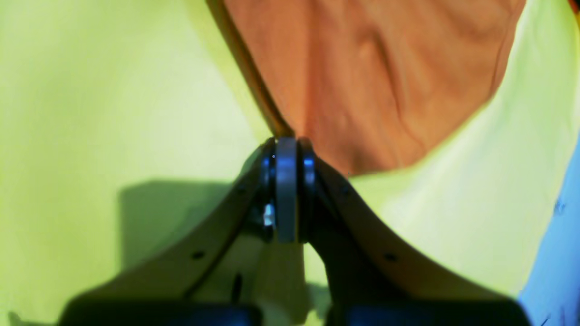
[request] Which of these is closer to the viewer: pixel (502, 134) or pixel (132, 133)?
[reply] Pixel (132, 133).
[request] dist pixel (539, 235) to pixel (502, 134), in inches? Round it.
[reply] About 6 inches.
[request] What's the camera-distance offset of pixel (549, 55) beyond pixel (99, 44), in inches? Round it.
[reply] About 6 inches.
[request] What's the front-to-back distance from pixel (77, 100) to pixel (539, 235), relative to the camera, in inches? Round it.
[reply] About 8 inches.
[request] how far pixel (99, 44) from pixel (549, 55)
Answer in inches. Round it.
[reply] About 14 inches.
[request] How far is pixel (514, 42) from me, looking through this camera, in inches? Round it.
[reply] About 8 inches.
